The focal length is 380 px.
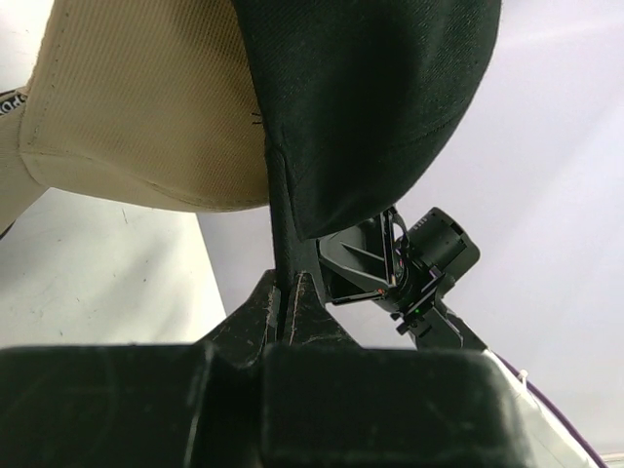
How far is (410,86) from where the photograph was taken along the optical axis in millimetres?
101

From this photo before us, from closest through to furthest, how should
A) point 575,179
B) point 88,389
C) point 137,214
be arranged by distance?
point 88,389 < point 137,214 < point 575,179

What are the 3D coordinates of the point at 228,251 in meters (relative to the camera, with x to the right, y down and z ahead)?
(-0.125, 0.022, 0.631)

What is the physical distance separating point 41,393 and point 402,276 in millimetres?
379

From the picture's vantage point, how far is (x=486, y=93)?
0.55 meters

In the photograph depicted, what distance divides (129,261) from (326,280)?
0.20 m

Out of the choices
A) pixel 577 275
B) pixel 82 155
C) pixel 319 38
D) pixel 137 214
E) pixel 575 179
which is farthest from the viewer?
pixel 577 275

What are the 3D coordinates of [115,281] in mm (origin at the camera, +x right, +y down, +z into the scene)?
(-173, 40, 348)

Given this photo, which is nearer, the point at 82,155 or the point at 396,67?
the point at 396,67

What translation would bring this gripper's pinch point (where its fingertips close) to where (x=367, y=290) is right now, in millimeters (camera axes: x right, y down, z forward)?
(56, 25, 159)

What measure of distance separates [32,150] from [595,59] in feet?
2.24

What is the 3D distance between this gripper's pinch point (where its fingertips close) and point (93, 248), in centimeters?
24.9

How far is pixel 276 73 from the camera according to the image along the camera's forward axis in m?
0.10

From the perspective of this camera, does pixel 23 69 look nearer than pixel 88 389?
No

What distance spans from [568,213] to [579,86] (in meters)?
0.19

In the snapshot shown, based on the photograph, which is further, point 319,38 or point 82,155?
point 82,155

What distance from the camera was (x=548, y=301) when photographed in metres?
0.65

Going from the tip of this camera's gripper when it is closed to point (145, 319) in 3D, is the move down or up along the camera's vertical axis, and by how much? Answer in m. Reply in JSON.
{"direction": "down", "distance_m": 0.066}

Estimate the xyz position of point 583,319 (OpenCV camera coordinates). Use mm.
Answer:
(487, 143, 661)

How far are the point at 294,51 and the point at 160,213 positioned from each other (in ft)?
1.34

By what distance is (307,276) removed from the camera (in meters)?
0.14

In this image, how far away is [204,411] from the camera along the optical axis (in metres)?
0.04

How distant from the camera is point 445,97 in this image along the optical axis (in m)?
0.11

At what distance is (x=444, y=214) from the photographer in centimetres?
39.3

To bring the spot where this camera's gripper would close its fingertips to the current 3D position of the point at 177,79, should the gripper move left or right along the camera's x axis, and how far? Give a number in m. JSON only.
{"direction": "left", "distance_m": 0.031}

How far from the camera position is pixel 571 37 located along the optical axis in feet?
1.73

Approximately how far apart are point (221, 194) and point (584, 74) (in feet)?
2.04
